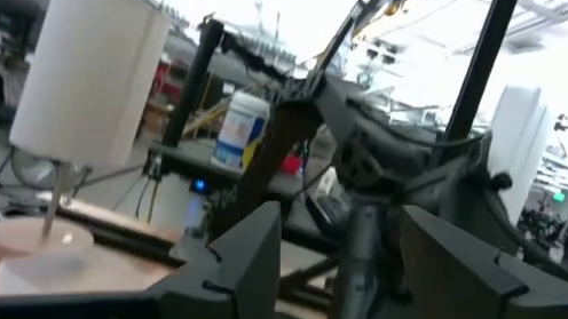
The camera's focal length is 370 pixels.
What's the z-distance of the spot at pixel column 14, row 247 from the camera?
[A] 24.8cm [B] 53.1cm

B

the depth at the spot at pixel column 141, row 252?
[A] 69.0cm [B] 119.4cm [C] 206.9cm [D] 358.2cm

A

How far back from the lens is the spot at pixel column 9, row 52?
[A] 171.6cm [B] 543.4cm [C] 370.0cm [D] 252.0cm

C

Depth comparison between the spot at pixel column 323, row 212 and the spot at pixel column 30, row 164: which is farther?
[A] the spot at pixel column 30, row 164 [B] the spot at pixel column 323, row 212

A

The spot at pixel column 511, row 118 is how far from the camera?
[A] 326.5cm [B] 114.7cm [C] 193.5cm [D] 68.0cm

A

